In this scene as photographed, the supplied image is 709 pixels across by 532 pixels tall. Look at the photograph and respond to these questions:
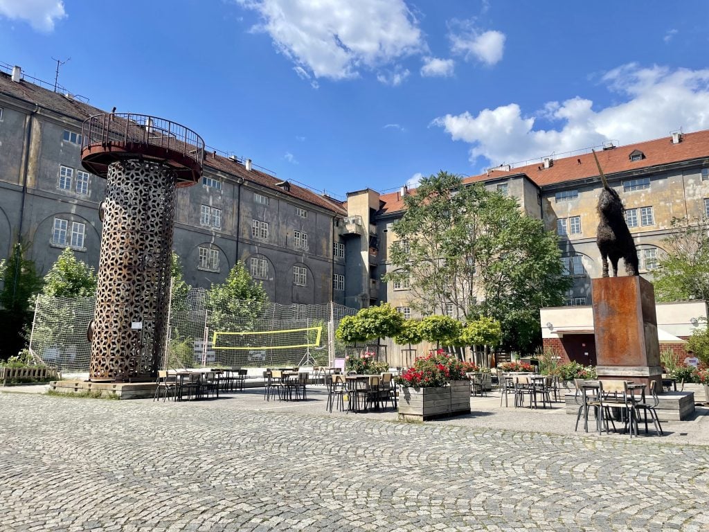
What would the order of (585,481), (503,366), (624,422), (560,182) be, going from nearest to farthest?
(585,481)
(624,422)
(503,366)
(560,182)

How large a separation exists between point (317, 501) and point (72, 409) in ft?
33.7

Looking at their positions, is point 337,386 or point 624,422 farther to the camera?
point 337,386

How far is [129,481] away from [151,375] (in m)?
11.7

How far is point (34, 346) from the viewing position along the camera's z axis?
76.8ft

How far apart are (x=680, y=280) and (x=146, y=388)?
30.9 m

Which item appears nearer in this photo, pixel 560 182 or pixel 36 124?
pixel 36 124

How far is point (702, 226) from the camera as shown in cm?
3578

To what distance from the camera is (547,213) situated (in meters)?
45.6

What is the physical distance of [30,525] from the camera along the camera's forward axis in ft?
14.6

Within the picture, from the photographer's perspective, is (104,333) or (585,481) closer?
(585,481)

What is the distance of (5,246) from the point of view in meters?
28.1

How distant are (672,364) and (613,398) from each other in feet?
53.9

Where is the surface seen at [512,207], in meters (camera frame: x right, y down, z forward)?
(11.02, -4.09, 37.16)

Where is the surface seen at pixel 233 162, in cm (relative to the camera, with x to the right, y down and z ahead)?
(-1050, -899, 4612)

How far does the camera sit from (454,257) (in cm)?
3675

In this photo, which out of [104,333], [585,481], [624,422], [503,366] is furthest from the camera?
[503,366]

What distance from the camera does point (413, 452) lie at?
24.3 feet

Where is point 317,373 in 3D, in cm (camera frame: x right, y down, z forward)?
(-167, 484, 2400)

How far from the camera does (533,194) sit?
44.5 meters

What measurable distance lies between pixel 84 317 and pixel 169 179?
8.91m

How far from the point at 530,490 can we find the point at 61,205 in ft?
105

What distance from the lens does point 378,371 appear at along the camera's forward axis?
17.3 meters
